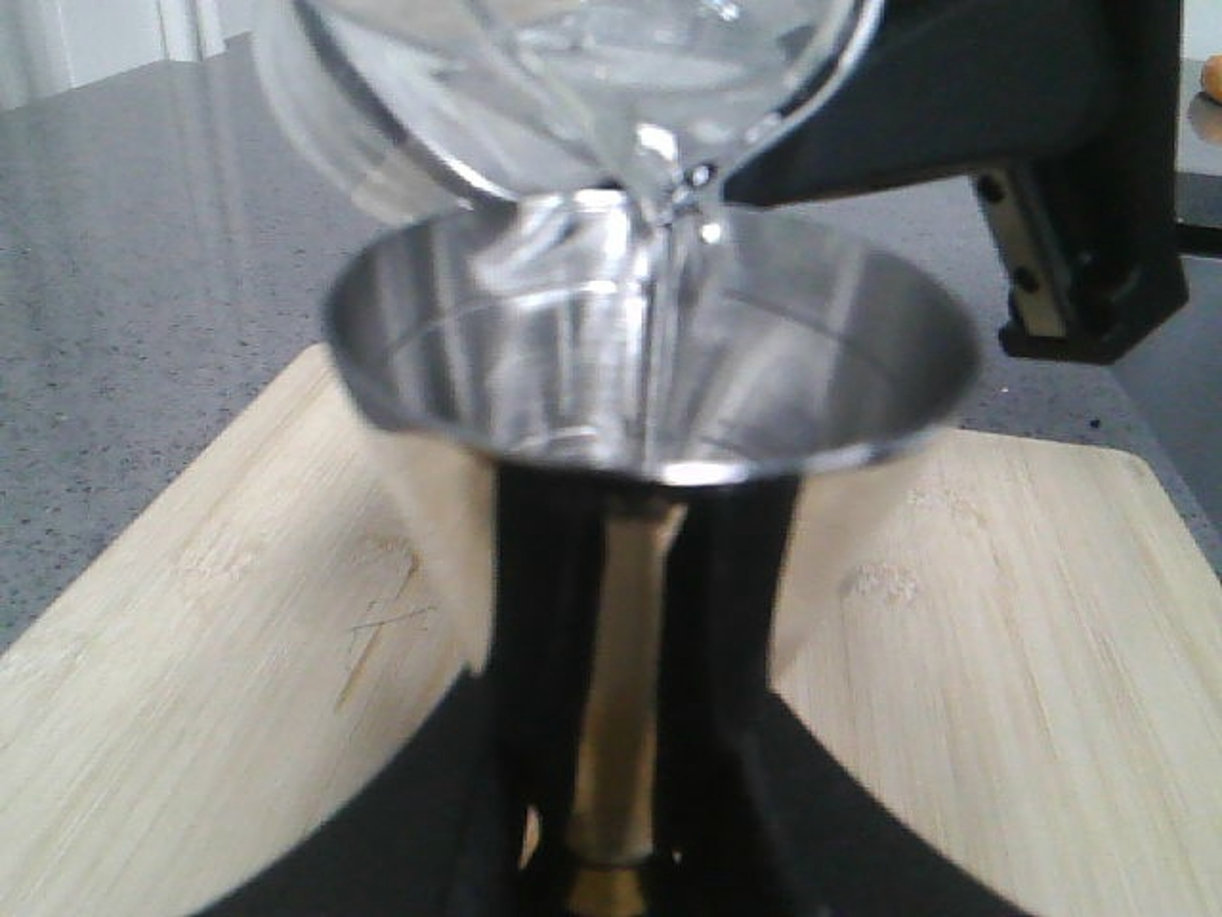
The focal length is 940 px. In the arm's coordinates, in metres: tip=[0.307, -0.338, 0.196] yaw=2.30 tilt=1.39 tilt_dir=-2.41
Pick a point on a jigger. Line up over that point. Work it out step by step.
Jigger: at (625, 514)
Going straight down, the gripper lands at: (608, 688)
Gap right in the picture ≈ -0.001 m
Gap up in the picture ≈ -0.045 m (as if seen from straight overhead; perspective puts the point's pixel above the landing spot)
Picture right, in the arm's axes = (cos(yaw), sin(yaw)) = (cos(2.30), sin(2.30)) = (-0.666, 0.746)
Picture up, in the arm's axes = (-sin(yaw), cos(yaw)) = (-0.746, -0.666)
Move = gap right * picture right + gap up * picture up = -0.001 * (-0.666, 0.746) + (-0.045) * (-0.746, -0.666) = (0.034, 0.029) m
Target = tip + move = (0.307, -0.338) + (0.034, 0.029) = (0.341, -0.309) m
Length of the move = sqrt(0.034^2 + 0.029^2) = 0.045 m
Lined up already (within 0.02 m)? 0.045 >= 0.02, so no
